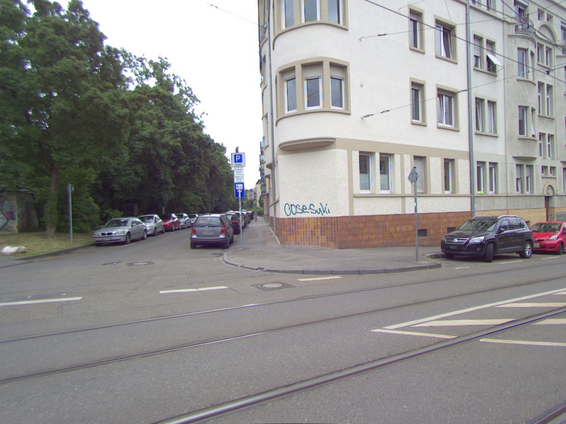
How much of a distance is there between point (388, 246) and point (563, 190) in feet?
58.9

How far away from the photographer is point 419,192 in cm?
1616

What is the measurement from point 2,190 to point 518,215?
29760mm

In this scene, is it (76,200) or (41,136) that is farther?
(76,200)

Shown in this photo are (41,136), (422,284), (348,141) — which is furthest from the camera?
(41,136)

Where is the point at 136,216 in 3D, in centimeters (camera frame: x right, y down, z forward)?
(-1397, 37, 3373)

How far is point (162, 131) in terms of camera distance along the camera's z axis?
29.0 m

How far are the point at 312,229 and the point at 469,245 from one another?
5826 millimetres

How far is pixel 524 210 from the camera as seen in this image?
818 inches

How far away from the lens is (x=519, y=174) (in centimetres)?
2080

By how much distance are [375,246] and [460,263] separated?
3.85 metres

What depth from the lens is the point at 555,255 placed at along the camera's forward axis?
12.8 m

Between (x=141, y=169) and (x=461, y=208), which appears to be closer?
(x=461, y=208)

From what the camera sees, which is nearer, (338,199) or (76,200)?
(338,199)

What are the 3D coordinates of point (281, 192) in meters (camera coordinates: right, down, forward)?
(-0.07, -0.82, 15.00)

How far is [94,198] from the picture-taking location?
2770cm

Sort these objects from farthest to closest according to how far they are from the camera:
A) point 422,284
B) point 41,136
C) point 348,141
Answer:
point 41,136 → point 348,141 → point 422,284

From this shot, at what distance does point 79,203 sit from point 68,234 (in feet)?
15.8

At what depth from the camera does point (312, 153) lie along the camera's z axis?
14228 millimetres

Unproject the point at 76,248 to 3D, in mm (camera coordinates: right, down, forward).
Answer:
(-10055, 1712, 17400)

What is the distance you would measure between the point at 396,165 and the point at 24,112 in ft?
63.1

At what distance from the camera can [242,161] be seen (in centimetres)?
1516

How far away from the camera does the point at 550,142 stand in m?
22.7
